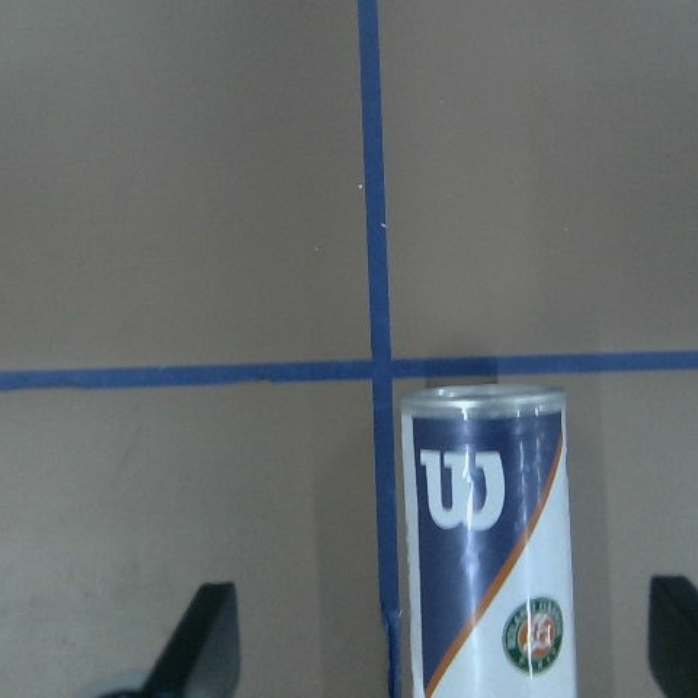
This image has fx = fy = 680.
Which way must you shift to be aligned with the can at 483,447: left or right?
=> right
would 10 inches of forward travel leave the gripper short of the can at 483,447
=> Nope.
